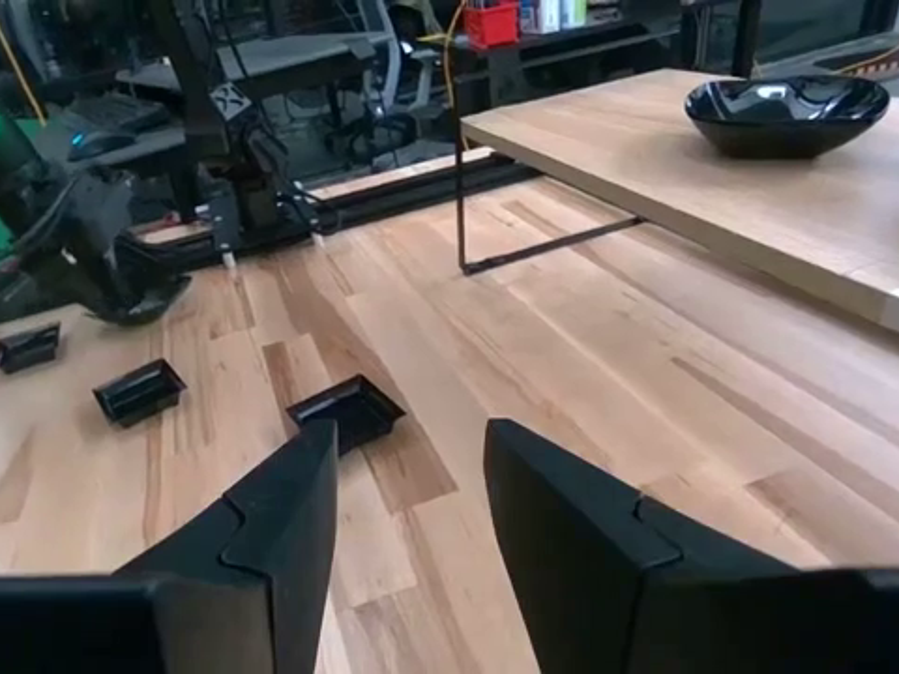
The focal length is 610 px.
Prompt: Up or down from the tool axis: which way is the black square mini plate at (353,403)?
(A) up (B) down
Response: (B) down

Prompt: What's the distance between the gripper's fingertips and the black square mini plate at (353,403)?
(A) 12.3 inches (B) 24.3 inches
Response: (A) 12.3 inches

